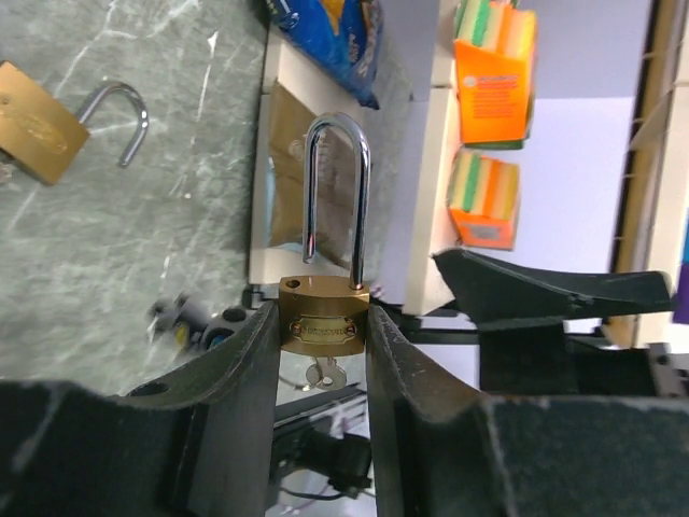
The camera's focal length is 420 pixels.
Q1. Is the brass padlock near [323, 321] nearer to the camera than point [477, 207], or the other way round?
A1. brass padlock near [323, 321]

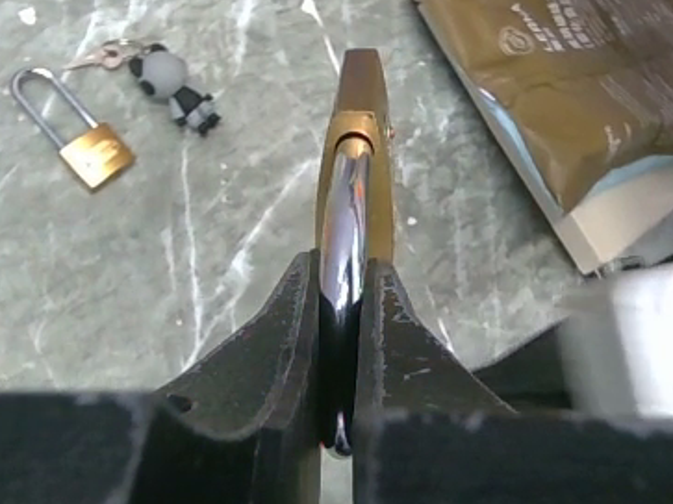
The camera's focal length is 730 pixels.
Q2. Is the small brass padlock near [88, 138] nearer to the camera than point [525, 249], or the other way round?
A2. small brass padlock near [88, 138]

